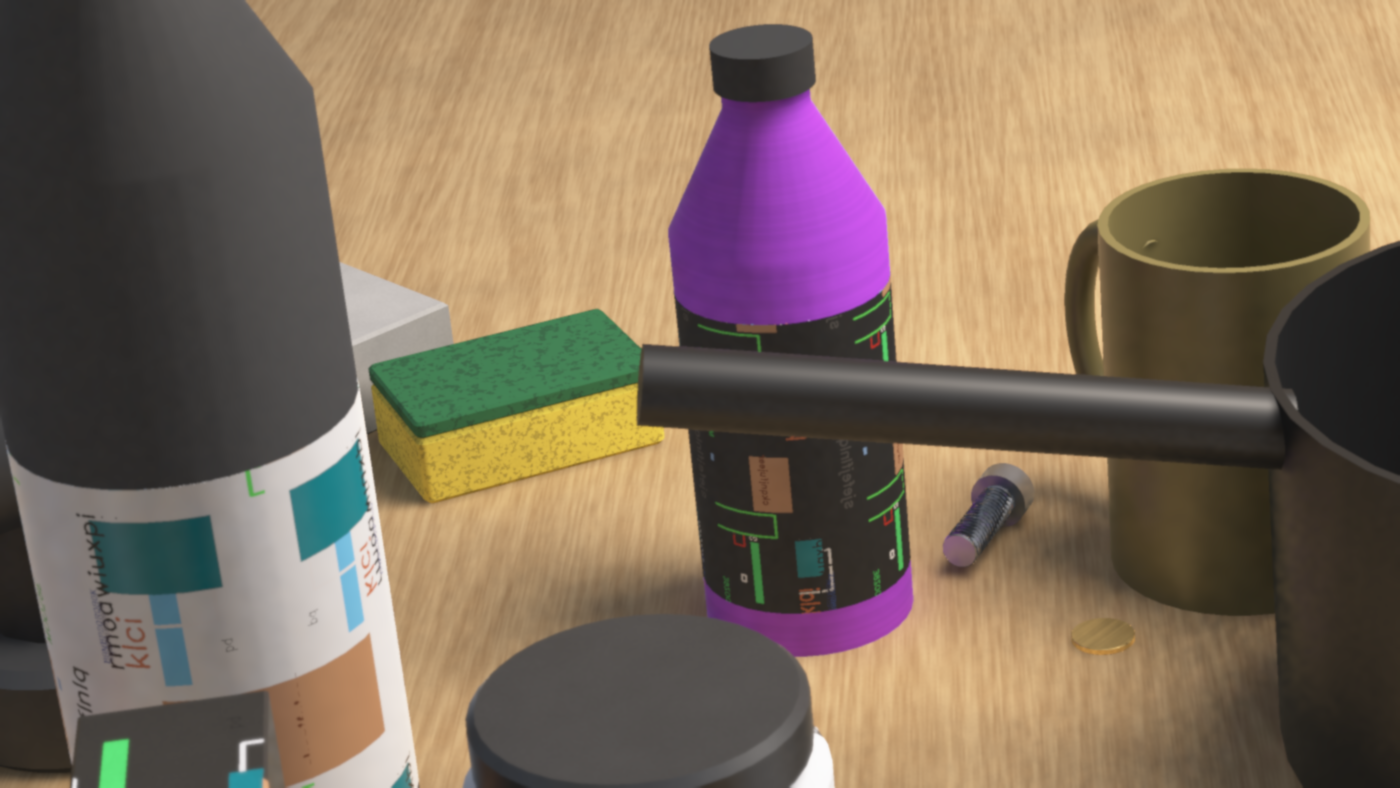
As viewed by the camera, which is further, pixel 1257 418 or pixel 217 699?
pixel 1257 418

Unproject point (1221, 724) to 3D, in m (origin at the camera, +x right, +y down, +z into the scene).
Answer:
(0.149, 0.094, 0.902)

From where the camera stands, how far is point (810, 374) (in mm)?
818

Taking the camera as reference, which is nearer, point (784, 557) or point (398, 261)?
point (784, 557)

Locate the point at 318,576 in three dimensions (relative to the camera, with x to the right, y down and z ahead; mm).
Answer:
(-94, 45, 775)

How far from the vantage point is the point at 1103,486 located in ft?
3.41

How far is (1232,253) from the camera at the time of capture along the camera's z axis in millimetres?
988

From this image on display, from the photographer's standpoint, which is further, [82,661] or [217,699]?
[82,661]

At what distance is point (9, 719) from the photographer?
92.6cm

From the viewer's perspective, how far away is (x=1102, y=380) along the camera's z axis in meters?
0.83

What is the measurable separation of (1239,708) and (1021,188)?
1.351 ft

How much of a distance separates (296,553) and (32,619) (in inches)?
7.65

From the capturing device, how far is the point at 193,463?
2.451 ft

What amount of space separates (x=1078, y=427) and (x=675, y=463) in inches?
11.14

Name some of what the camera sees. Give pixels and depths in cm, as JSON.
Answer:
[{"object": "coin", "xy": [1103, 636], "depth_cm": 94.8}, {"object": "bolt", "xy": [989, 512], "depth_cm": 100.2}]

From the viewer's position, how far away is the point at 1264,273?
90.7cm

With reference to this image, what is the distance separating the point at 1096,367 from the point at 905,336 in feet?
0.49

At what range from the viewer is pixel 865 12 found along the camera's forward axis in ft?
4.92
